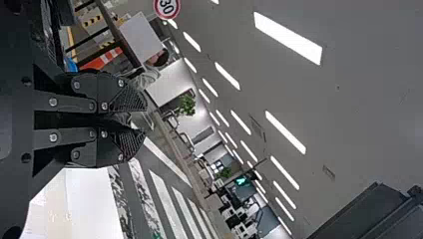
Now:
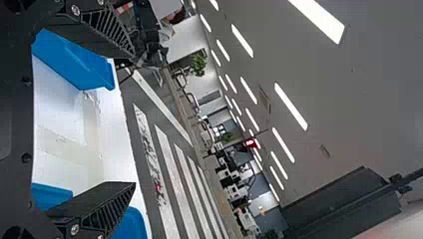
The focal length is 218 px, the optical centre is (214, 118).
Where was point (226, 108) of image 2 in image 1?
[221, 142]
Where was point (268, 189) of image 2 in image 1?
[278, 223]
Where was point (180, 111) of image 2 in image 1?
[174, 152]
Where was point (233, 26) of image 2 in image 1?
[217, 63]
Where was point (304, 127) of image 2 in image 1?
[302, 151]
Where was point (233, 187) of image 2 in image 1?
[241, 226]
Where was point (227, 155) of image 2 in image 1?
[230, 192]
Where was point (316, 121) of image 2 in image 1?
[312, 144]
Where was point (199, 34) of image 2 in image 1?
[185, 76]
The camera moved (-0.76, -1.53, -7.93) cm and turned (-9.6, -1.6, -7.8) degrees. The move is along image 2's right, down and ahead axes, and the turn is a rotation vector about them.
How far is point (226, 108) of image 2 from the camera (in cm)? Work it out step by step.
Match in image 1: (221, 142)
Lens distortion: small
With the camera's turn undone = (221, 142) rotated by (9.6, 1.6, 7.8) degrees = (226, 107)
Parallax in y = 107 − 108 = -1 px, too small to triangulate
Depth by eye ≈ 922.7 cm
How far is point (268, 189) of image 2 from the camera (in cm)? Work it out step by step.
Match in image 1: (278, 223)
Lens distortion: small
With the camera's turn undone = (278, 223) rotated by (9.6, 1.6, 7.8) degrees = (269, 189)
Parallax in x = 269 − 268 = 1 px, too small to triangulate
Depth by eye ≈ 999.7 cm
